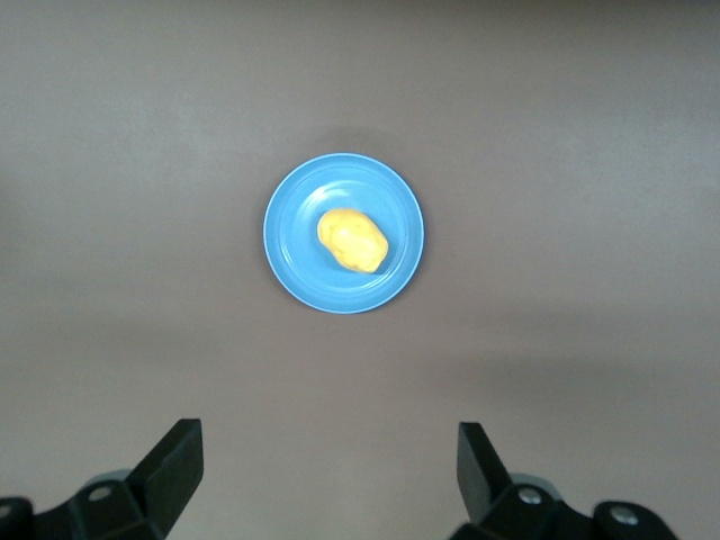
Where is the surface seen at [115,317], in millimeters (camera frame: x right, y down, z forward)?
(-336, 62, 586)

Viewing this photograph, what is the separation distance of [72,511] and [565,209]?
56.8 cm

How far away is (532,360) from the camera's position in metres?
0.575

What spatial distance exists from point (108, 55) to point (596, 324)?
0.710m

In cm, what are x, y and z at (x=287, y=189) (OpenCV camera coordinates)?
(-9.3, -10.2, 54.0)

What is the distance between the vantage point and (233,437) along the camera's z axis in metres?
0.605

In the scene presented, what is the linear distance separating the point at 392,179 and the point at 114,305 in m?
0.407

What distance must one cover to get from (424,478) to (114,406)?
17.55 inches

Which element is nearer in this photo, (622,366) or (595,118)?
(595,118)

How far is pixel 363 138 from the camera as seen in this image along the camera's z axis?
54.4cm

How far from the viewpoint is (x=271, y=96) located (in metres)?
0.539

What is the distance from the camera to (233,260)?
57.0 cm

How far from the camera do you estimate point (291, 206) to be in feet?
1.793

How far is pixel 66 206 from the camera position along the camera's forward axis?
22.30 inches

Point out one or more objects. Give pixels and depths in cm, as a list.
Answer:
- potato (352,240): 51.5 cm

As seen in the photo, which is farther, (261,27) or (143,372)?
(143,372)

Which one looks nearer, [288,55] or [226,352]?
[288,55]

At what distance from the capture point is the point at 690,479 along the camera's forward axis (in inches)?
23.18
